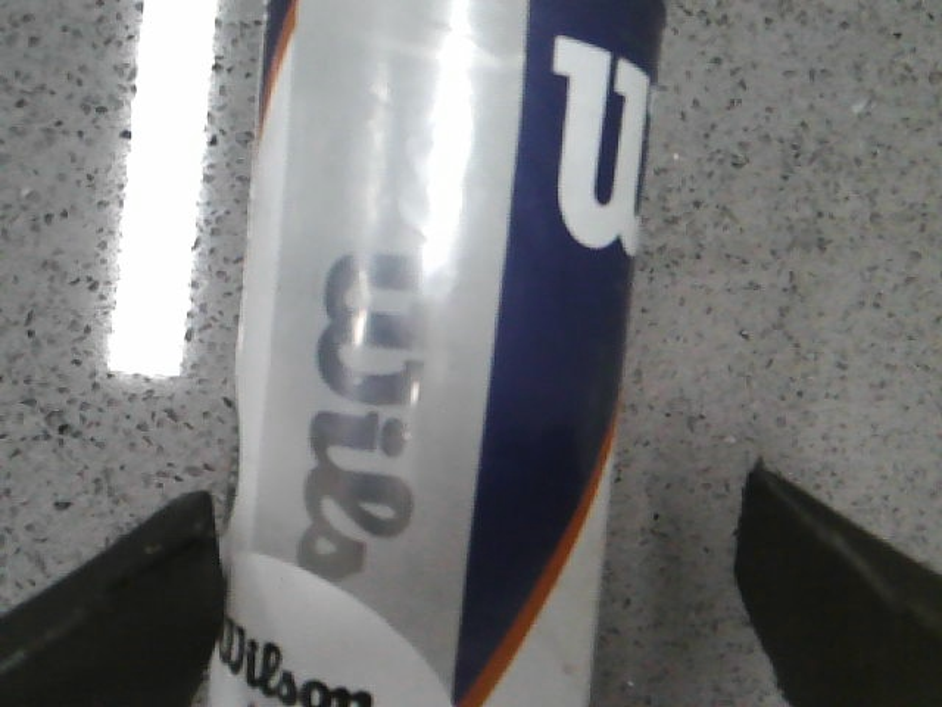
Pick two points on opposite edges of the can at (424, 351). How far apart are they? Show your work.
Actual size ≈ 4.9 cm
Opposite edges: (240, 335), (621, 370)
Apparent size = √((621 - 240)² + (370 - 335)²) = 383 px
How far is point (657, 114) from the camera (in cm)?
18.8
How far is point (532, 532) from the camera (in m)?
0.087
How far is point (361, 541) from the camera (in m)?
0.085
